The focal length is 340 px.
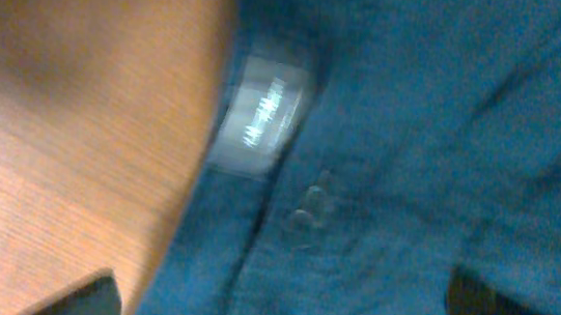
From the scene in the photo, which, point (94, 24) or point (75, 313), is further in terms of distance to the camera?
point (94, 24)

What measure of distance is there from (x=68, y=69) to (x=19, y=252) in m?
0.076

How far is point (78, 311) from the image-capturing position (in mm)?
75

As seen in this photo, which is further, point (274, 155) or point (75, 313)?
point (274, 155)

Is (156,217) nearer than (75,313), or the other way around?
(75,313)

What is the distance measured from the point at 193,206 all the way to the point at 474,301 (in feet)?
0.378

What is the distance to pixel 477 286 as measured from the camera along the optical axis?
0.253 ft

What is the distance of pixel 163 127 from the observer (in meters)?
0.147

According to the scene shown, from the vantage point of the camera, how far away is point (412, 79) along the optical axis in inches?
6.91

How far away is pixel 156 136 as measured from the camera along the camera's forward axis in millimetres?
147

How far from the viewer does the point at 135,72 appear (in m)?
0.142

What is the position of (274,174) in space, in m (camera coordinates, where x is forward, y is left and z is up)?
(0.165, 0.003, -0.008)

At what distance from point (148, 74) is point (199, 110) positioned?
2.5 cm

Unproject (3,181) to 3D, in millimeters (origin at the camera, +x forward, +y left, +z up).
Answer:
(132, 108, -10)

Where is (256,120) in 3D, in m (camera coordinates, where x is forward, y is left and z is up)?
(0.159, 0.011, 0.017)

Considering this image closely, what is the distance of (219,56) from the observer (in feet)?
0.498

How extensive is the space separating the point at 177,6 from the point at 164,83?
33 millimetres

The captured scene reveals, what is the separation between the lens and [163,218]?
0.493 feet

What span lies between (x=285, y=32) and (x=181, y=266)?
0.119 metres

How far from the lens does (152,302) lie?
0.500 ft

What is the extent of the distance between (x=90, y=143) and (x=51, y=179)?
0.021m
